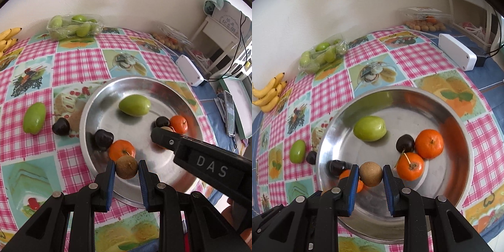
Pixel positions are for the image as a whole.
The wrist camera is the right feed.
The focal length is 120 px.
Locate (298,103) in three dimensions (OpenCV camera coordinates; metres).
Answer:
(-0.245, -0.078, 0.311)

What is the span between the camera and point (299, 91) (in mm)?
338

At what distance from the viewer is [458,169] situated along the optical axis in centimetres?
12.9

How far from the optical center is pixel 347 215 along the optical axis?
2.38 inches

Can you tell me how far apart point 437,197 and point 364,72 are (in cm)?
28.2

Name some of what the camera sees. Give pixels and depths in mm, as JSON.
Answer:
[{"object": "green mango", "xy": [370, 128], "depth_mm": 170}, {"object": "rounder kiwi", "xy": [370, 174], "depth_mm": 108}, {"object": "steel bowl", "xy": [462, 124], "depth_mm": 134}]

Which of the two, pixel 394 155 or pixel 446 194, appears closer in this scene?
pixel 446 194

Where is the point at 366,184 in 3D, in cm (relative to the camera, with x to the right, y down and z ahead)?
(-1.1, 5.9, 11.0)

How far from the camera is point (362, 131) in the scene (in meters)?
0.175

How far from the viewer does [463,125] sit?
13.3cm

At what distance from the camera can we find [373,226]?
126 millimetres

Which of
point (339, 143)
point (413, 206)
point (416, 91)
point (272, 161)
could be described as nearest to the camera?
point (413, 206)

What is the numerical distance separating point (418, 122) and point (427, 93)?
49mm

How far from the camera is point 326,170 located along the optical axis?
0.577ft

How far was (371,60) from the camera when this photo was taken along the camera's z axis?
282 mm

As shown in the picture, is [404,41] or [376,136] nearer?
[376,136]

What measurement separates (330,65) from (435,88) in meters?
0.331

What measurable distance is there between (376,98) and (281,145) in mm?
309
